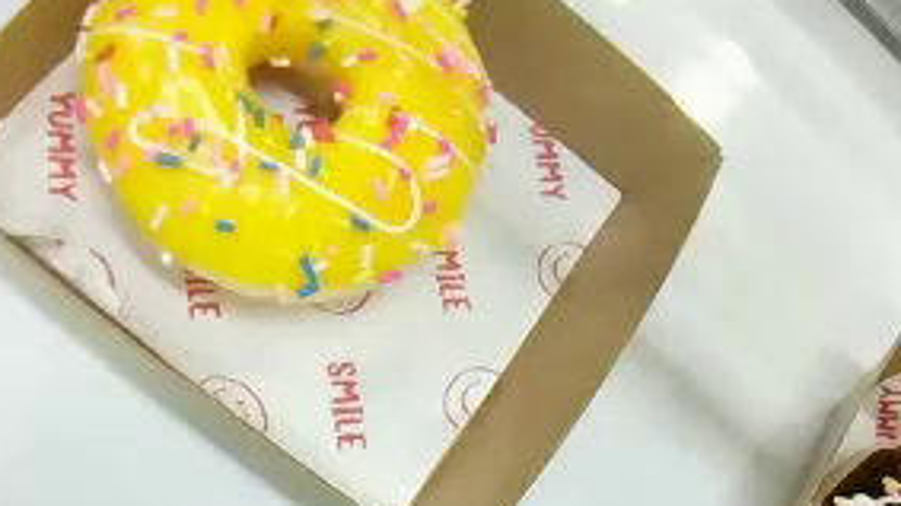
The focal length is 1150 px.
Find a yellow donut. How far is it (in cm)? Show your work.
Pixel: (284, 208)
Endpoints: (84, 103), (485, 103)
Apparent span = 485 - 84 = 401 px
Actual span ~ 8.8 cm
Distance from the camera = focal length * actual span / apparent span = 1150 * 8.8 / 401 = 25.2 cm
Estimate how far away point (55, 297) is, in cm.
24.8
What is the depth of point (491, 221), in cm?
27.6
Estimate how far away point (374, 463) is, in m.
0.258
